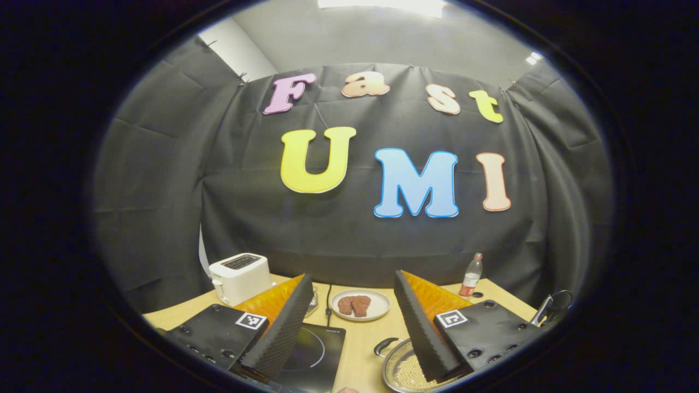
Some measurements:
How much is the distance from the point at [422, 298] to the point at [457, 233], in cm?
72.0 centimetres
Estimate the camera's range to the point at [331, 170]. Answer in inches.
29.1 inches
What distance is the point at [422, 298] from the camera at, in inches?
3.7 inches
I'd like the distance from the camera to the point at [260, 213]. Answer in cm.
75.2 centimetres
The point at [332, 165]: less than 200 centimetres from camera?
yes
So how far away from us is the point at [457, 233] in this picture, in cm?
66.2 centimetres
